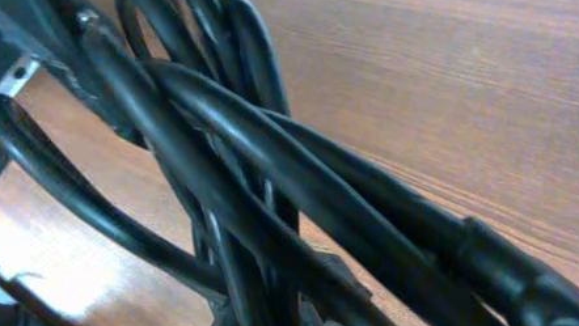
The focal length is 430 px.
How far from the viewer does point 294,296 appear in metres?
0.08

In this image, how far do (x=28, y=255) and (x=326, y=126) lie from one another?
0.45 m

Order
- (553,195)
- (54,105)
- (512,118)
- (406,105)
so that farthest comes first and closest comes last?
(54,105) → (406,105) → (512,118) → (553,195)

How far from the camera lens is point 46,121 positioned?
695mm

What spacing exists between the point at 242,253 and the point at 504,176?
0.45 meters

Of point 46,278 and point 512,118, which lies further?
point 46,278

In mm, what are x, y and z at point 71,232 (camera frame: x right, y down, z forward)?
(-299, 95, 572)

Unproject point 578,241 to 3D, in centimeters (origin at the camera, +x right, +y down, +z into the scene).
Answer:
(27.8, 7.6, 41.3)

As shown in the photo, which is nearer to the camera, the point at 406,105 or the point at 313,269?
the point at 313,269

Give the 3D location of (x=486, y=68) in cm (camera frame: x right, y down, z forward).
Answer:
(24.4, -11.6, 53.1)

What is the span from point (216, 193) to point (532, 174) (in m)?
0.47

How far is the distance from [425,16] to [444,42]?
5.7 centimetres

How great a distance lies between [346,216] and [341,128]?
475mm

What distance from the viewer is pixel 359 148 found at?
52.2cm

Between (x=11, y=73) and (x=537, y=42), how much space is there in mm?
567

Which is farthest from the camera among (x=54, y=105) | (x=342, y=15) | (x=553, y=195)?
(x=54, y=105)

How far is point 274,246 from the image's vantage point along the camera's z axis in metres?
0.08

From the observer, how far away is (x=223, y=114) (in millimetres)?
77

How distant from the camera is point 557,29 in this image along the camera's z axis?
1.750ft

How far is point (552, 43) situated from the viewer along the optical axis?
0.53m

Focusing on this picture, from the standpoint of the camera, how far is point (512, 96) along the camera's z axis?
504 mm

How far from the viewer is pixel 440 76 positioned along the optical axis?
21.37 inches

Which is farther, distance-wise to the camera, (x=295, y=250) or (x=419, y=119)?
(x=419, y=119)
